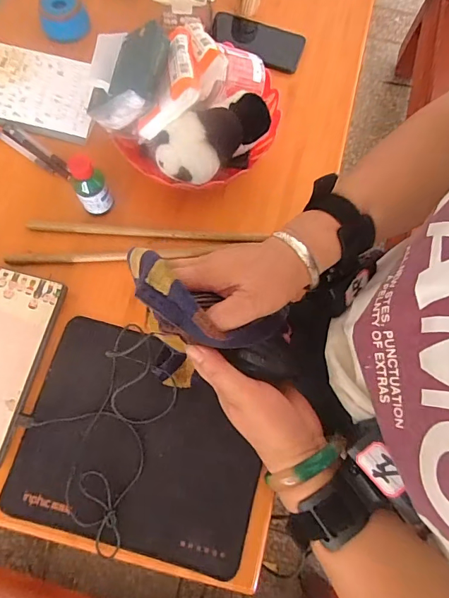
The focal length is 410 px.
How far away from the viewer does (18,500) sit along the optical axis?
486mm

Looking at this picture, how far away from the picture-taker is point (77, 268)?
575 millimetres

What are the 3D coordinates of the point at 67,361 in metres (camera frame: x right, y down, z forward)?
(-0.204, 0.081, 0.529)

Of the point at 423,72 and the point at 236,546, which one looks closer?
the point at 236,546

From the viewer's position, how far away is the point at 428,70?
135.7cm

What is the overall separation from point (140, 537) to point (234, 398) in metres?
0.29

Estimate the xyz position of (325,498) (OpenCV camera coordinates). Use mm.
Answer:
(70, 138, 282)

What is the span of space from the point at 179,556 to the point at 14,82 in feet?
2.35

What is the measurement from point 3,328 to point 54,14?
0.51 metres

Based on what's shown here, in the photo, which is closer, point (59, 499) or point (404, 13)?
point (59, 499)

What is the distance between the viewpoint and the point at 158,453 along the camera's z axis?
51.3 cm

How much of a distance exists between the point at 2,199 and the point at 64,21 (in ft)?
1.02

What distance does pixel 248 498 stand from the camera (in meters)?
0.51

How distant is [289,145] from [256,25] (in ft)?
0.83

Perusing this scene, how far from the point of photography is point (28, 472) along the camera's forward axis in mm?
491

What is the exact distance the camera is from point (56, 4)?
652 mm

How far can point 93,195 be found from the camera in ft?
1.83

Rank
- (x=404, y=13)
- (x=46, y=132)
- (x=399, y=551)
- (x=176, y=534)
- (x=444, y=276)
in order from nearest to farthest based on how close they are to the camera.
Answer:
(x=444, y=276)
(x=399, y=551)
(x=176, y=534)
(x=46, y=132)
(x=404, y=13)

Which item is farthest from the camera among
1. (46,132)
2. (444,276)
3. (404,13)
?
(404,13)

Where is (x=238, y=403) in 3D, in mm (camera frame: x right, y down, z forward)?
(11, 77, 298)

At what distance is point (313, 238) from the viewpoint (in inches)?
12.55

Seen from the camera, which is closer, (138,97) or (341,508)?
(341,508)

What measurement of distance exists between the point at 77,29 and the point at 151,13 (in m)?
0.14
